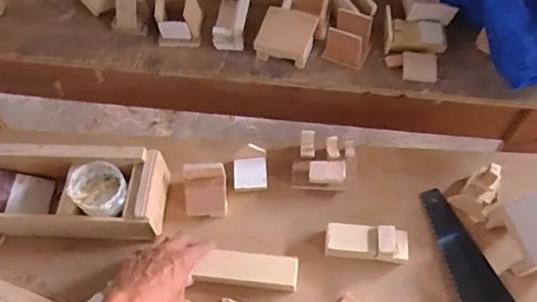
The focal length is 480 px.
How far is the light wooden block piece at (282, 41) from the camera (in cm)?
76.2
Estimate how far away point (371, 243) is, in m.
0.631
